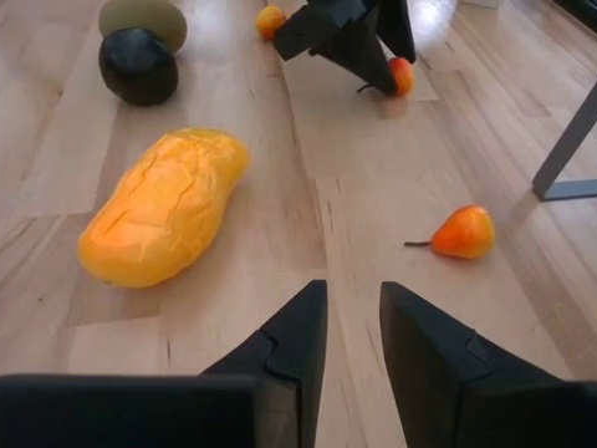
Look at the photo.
Planning a pinch grasp on the elongated yellow-orange fruit: how wide is it? A rough figure will do. Approximately 2 inches
What's the depth of the elongated yellow-orange fruit in this frame? A rough figure will do. Approximately 8 inches
